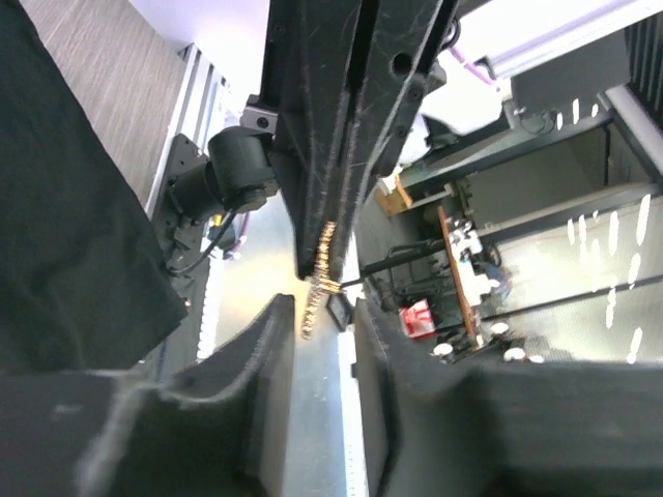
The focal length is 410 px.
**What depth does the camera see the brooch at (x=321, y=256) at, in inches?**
5.6 in

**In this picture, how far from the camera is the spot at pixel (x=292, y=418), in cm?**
57.4 cm

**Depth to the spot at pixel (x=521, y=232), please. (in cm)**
401.5 cm

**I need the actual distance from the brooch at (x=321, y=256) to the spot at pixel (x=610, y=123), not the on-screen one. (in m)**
4.772 m

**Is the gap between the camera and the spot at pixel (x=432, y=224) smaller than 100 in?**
nope

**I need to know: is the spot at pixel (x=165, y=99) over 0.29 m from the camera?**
yep

